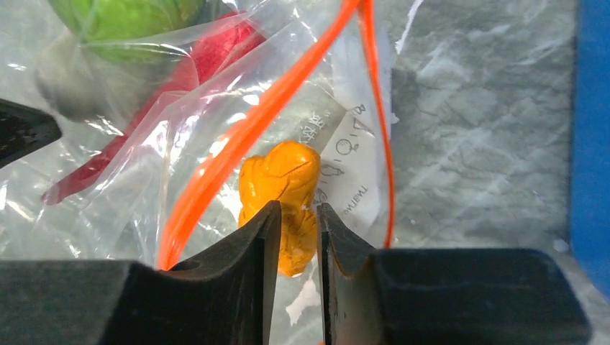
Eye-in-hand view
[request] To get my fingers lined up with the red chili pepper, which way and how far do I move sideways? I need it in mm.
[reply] 39 to the left
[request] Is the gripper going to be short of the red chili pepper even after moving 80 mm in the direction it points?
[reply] No.
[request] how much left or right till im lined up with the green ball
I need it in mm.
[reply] 83 to the left
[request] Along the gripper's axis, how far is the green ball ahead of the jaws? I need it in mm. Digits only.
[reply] 53
